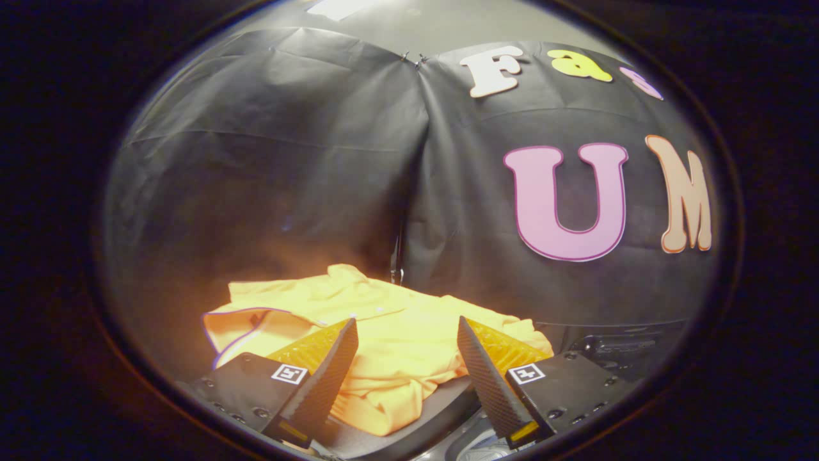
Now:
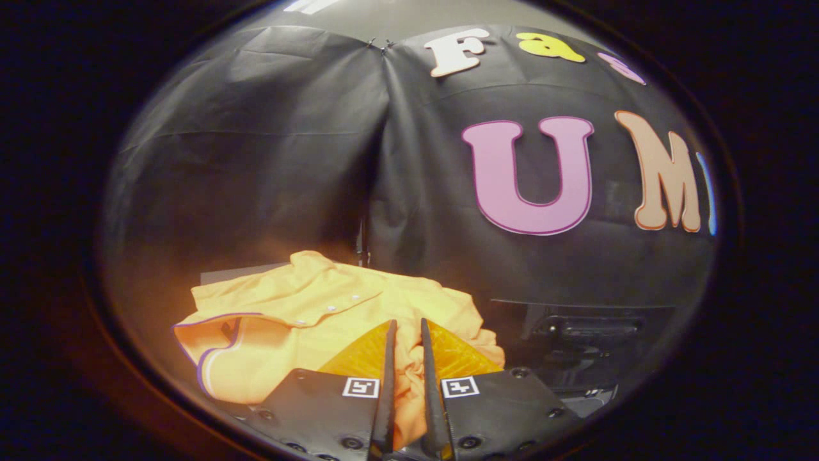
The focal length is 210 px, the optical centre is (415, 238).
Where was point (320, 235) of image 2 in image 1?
[357, 252]
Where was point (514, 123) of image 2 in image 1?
[555, 150]
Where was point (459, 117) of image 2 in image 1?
[501, 141]
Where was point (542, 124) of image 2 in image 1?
[582, 151]
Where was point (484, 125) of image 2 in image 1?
[525, 150]
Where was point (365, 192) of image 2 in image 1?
[404, 212]
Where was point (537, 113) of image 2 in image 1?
[576, 138]
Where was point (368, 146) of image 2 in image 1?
[408, 166]
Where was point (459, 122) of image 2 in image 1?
[501, 146]
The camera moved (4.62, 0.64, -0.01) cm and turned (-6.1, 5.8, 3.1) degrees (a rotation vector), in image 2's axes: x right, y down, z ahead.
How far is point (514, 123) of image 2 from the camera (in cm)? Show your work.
Same point in image 1: (555, 150)
Lens distortion: too large to triangulate
Depth ≈ 35.2 cm
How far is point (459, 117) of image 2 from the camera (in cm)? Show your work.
Same point in image 1: (501, 141)
Lens distortion: too large to triangulate
Depth ≈ 43.8 cm
